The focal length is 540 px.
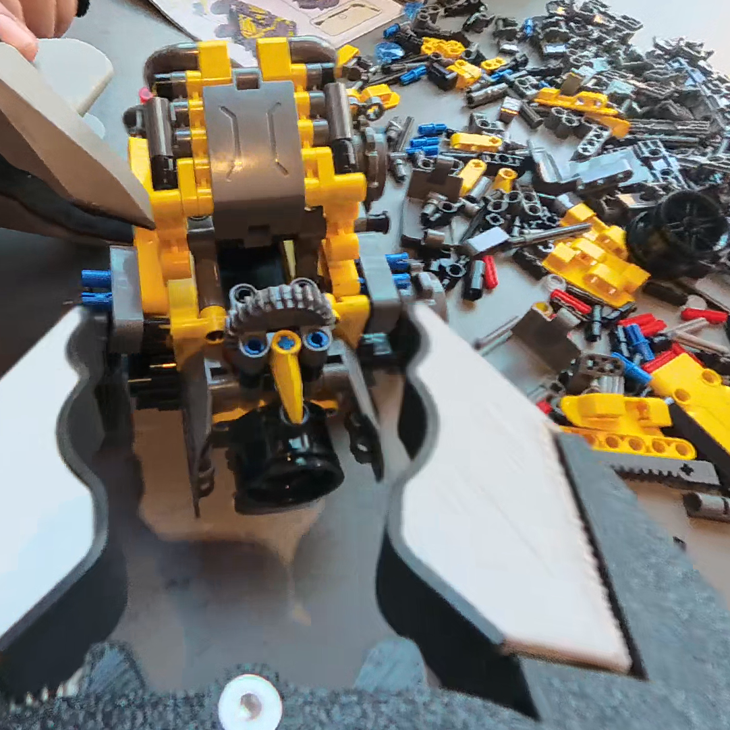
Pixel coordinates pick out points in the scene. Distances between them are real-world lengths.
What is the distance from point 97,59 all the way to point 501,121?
0.215 metres

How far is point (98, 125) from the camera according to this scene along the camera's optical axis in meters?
0.196

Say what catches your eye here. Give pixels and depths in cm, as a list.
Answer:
- yellow model (241,218): 13.4 cm

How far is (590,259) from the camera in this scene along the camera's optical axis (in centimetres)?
26.0

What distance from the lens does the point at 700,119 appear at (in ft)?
1.081

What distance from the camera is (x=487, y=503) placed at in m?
0.084

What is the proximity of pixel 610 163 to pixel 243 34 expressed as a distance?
8.33 inches

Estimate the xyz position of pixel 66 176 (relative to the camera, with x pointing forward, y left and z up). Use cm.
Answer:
(14.0, 8.6, 5.4)

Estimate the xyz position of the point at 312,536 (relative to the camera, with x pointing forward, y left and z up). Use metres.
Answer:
(0.176, 0.019, -0.055)

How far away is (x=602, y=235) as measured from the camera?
0.883ft

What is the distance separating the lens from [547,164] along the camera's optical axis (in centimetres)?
28.1

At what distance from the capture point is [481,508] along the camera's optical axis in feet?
0.274

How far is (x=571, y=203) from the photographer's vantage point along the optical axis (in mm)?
275
